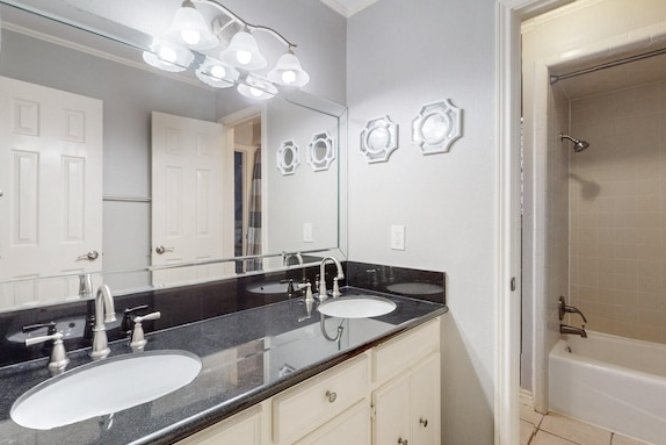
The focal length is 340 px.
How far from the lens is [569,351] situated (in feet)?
7.92

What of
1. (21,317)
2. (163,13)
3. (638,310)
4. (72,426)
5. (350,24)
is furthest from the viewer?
(638,310)

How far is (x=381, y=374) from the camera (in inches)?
48.5

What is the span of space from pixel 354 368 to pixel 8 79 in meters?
1.36

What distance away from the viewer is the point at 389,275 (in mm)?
1788

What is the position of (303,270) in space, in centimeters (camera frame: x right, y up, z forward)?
(-16, -25, 177)

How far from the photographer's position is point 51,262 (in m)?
1.01

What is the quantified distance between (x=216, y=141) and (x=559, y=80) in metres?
2.30

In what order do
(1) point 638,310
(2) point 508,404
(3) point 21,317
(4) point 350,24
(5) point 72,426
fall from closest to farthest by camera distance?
(5) point 72,426 → (3) point 21,317 → (2) point 508,404 → (4) point 350,24 → (1) point 638,310

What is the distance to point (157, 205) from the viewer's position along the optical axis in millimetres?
1240

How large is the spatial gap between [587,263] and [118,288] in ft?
10.5

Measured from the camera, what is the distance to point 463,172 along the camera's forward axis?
1.54 meters

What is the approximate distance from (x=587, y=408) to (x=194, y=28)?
2.85 m

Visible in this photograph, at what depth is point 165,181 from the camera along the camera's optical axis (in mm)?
1261

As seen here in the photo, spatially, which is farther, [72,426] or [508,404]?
[508,404]

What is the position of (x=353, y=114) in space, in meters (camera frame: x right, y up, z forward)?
(0.12, 0.63, 1.96)

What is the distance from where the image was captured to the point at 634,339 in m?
2.53

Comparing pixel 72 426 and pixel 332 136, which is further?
pixel 332 136

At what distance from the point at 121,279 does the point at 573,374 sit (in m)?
2.51

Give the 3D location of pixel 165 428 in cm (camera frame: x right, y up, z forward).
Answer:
(-33, -40, 66)

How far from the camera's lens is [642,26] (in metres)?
1.83

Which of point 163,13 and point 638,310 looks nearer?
point 163,13

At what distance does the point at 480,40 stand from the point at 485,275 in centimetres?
103
